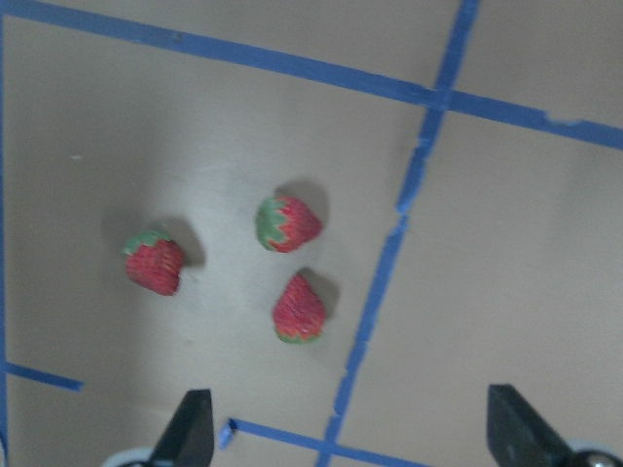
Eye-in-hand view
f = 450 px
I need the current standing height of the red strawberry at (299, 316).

2.8 cm

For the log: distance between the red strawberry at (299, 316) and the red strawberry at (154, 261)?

8.5 cm

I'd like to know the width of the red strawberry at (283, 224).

3.0 cm

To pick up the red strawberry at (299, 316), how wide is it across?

2.8 cm

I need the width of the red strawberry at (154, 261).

3.3 cm

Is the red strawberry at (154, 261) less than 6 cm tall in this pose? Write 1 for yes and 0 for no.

1

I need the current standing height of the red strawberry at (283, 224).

3.0 cm

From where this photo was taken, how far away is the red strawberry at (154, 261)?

24.6 cm

